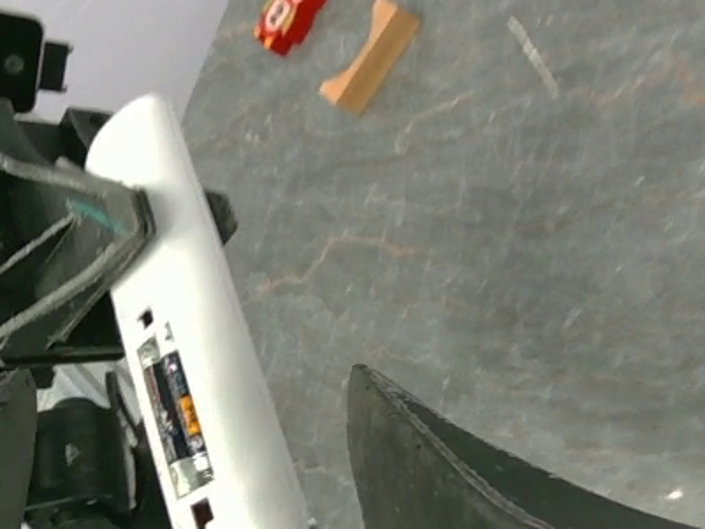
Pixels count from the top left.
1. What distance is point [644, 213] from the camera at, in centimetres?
40 centimetres
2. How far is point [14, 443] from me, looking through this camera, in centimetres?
12 centimetres
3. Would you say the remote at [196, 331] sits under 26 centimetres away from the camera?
Yes
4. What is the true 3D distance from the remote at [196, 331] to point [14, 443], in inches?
3 inches
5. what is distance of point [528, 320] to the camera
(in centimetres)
42 centimetres
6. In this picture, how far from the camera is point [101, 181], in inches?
8 inches
